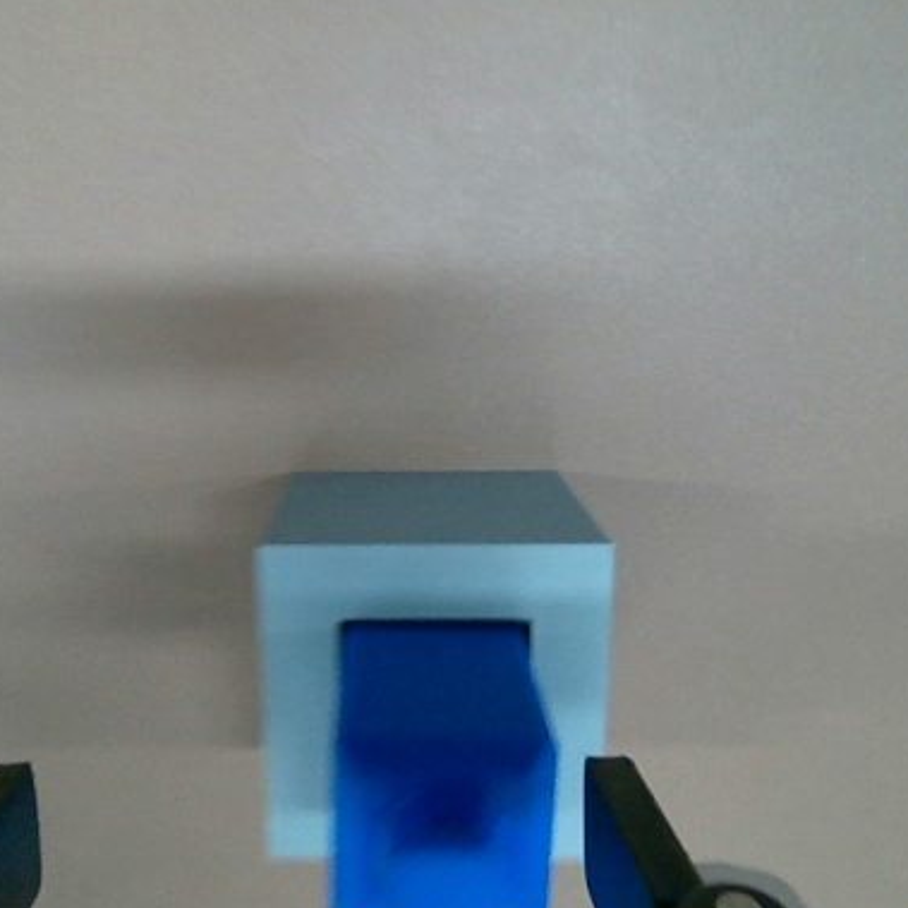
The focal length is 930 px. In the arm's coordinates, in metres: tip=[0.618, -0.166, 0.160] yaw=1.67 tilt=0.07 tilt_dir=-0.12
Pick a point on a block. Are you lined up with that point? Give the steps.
Block: pixel (444, 743)
Spot straight below the gripper: (345, 577)
Gap right in the picture ≈ 0.022 m
Gap up in the picture ≈ -0.016 m
Picture right, in the arm's axes = (cos(yaw), sin(yaw)) = (cos(1.67), sin(1.67)) = (-0.099, 0.995)
Picture up, in the arm's axes = (-sin(yaw), cos(yaw)) = (-0.995, -0.099)
Move = gap right × picture right + gap up × picture up = 0.022 × (-0.099, 0.995) + (-0.016) × (-0.995, -0.099) = (0.014, 0.023) m
Target = tip + move = (0.618, -0.166) + (0.014, 0.023) = (0.632, -0.143) m
Distance to move = √(0.014² + 0.023²) = 0.027 m
Lined up (within 0.02 m)? 0.027 ≥ 0.02, so no
